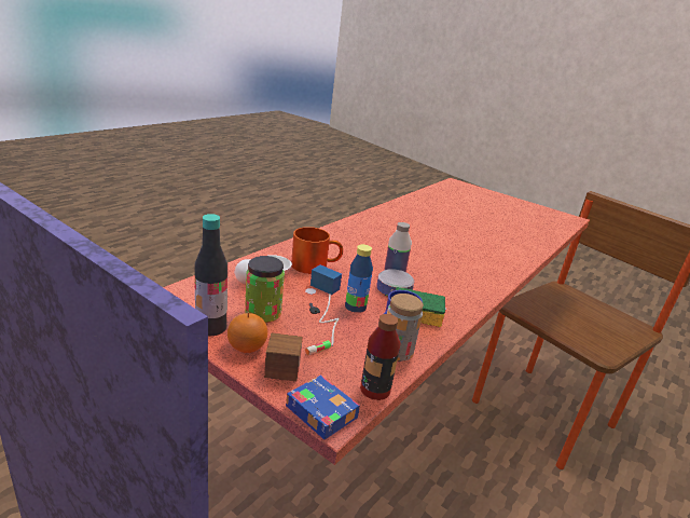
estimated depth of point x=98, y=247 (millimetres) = 480
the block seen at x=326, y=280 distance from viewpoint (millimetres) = 1135
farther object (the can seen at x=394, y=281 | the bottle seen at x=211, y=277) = can
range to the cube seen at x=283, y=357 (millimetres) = 843
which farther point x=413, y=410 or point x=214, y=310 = point x=413, y=410
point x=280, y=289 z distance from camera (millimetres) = 993
